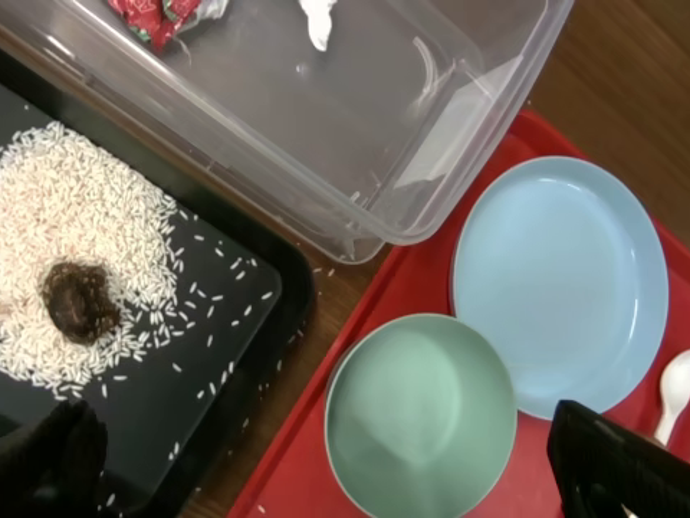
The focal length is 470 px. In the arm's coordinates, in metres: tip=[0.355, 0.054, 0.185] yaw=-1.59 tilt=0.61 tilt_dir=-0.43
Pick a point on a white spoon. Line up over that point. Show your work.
White spoon: pixel (682, 371)
Spot straight below the gripper: (239, 344)
Gap right in the image ≈ 0.344 m
Gap up in the image ≈ -0.027 m
Image right, in the arm's axes = (cos(yaw), sin(yaw)) = (cos(-1.59), sin(-1.59)) = (-0.019, -1.000)
Image up, in the arm's axes = (-sin(yaw), cos(yaw)) = (1.000, -0.019)
Move = gap right × image right + gap up × image up = 0.344 × (-0.019, -1.000) + (-0.027) × (1.000, -0.019) = (-0.034, -0.343) m
New position = tip + move = (0.355, 0.054) + (-0.034, -0.343) = (0.321, -0.289) m
Length of the move = √((-0.034)² + (-0.343)²) = 0.345 m
Already lined up (within 0.02 m)? 0.345 ≥ 0.02, so no
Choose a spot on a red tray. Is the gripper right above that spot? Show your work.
Red tray: pixel (292, 488)
Spot straight below the gripper: (239, 344)
Gap right in the image ≈ 0.034 m
Gap up in the image ≈ -0.088 m
Image right, in the arm's axes = (cos(yaw), sin(yaw)) = (cos(-1.59), sin(-1.59)) = (-0.019, -1.000)
Image up, in the arm's axes = (-sin(yaw), cos(yaw)) = (1.000, -0.019)
Move = gap right × image right + gap up × image up = 0.034 × (-0.019, -1.000) + (-0.088) × (1.000, -0.019) = (-0.089, -0.032) m
New position = tip + move = (0.355, 0.054) + (-0.089, -0.032) = (0.266, 0.022) m
Length of the move = √((-0.089)² + (-0.032)²) = 0.095 m
Lined up (within 0.02 m)? 0.095 ≥ 0.02, so no
